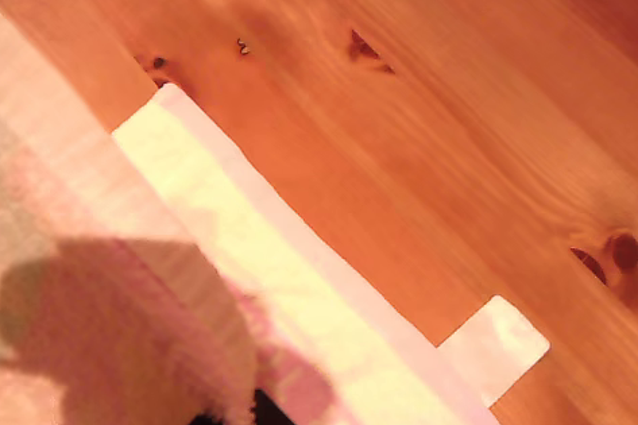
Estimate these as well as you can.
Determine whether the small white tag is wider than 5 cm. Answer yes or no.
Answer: no
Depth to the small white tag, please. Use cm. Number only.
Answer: 24.4
